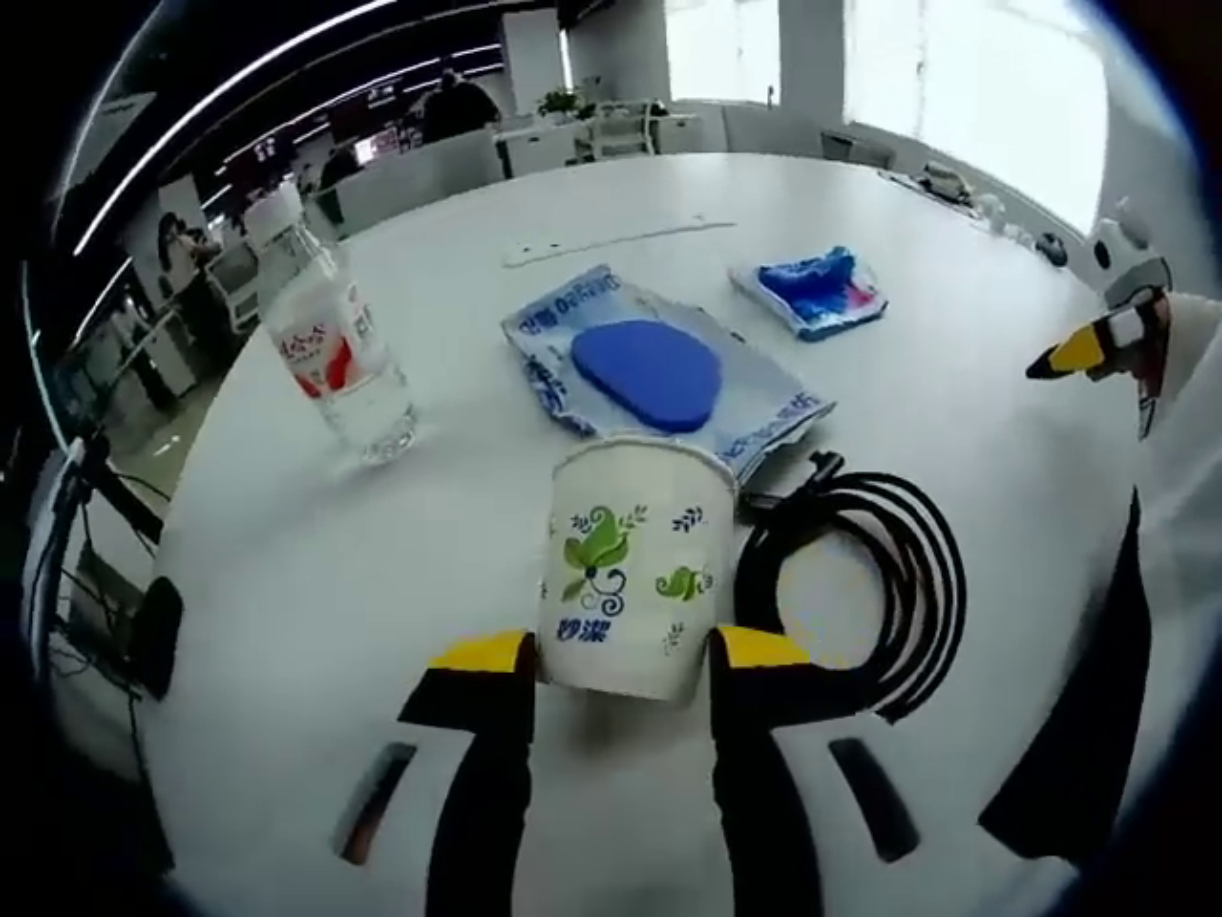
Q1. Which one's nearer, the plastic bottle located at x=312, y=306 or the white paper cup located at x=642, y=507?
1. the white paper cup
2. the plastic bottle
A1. 1

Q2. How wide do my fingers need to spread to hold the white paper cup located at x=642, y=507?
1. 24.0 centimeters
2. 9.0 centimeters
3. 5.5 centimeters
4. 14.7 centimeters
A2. 3

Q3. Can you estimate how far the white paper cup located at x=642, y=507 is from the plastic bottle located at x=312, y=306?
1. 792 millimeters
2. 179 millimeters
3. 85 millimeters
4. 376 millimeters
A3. 2

